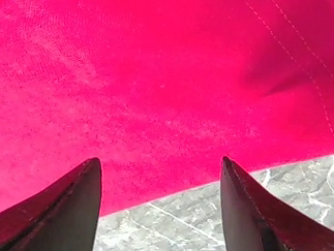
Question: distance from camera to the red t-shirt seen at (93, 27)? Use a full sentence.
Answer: In this image, the depth of the red t-shirt seen at (93, 27) is roughly 144 mm.

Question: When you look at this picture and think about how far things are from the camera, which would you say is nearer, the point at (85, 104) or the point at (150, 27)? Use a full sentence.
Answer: When the point at (85, 104) and the point at (150, 27) are compared by distance to the camera, the closer is the point at (150, 27).

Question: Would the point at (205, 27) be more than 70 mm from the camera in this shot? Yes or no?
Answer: Yes.

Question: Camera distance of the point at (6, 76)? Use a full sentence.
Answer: The distance between the lens and the point at (6, 76) is 168 mm.

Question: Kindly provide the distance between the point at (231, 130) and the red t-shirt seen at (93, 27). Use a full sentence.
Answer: Between the point at (231, 130) and the red t-shirt seen at (93, 27), the distance is 70 mm.

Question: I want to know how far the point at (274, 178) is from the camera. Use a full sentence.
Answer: In this image, the depth of the point at (274, 178) is roughly 196 mm.

